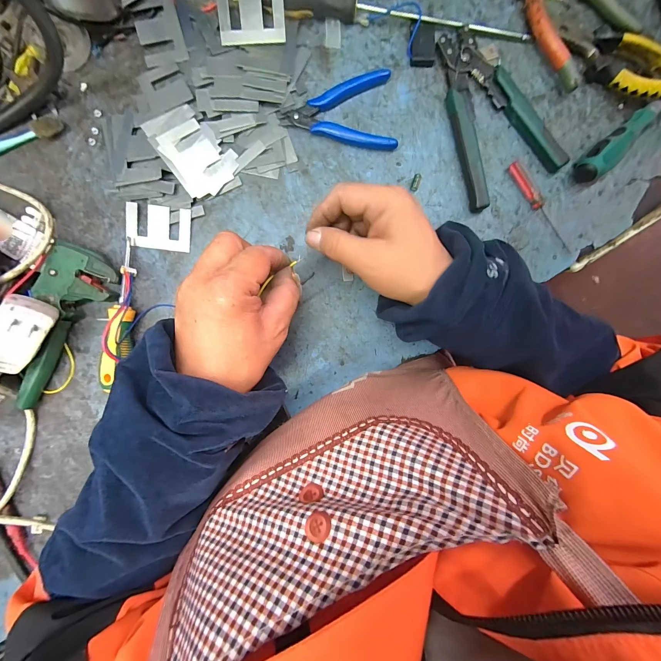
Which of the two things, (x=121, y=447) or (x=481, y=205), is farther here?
(x=481, y=205)

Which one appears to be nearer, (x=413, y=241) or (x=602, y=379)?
(x=413, y=241)

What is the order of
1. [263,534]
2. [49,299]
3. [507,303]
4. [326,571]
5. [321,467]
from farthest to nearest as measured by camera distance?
[49,299] → [507,303] → [321,467] → [263,534] → [326,571]

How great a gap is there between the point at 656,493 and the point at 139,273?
421 millimetres

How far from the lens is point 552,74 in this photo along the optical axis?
1.074 feet

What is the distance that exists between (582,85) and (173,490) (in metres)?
0.568

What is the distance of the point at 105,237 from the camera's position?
0.322 meters

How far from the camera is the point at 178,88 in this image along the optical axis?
317mm

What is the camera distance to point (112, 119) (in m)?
0.300

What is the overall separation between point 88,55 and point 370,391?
440 mm

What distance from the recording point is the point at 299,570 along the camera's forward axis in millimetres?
161

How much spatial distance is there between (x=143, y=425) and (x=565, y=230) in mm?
450

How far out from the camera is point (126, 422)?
205 mm

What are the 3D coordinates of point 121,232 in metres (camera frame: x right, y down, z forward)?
(-0.225, -0.106, 0.320)

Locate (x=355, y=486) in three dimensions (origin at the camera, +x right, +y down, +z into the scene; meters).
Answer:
(0.017, 0.104, 0.199)

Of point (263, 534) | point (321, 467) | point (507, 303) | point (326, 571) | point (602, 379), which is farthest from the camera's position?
point (602, 379)

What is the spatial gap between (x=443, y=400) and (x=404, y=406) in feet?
0.102

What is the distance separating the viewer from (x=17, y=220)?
11.91 inches

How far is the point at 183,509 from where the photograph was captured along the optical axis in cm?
22.5

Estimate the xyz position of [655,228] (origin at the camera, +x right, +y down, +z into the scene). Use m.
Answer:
(1.340, -0.422, 1.229)

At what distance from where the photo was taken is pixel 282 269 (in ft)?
0.839

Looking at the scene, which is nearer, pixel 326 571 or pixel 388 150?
pixel 326 571
